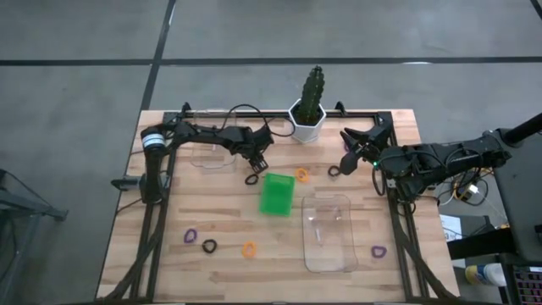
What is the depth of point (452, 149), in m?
0.661
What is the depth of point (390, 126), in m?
0.734
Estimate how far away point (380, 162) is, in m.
0.682
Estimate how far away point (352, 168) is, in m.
0.713
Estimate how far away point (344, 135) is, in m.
0.758
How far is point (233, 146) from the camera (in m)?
0.852
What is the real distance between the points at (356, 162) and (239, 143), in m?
0.359
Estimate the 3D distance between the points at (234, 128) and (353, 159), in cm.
38.7
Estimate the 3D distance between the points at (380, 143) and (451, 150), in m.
0.173
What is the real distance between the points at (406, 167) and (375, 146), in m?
0.087
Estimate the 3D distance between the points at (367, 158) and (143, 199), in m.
0.755
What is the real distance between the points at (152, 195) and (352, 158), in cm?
66.7
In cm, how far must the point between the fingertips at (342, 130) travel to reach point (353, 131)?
3.2
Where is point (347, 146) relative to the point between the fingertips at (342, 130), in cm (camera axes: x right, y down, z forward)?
0.9, 4.4, -1.8
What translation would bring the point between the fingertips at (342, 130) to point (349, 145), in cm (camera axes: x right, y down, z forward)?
1.3, 4.2, -2.3
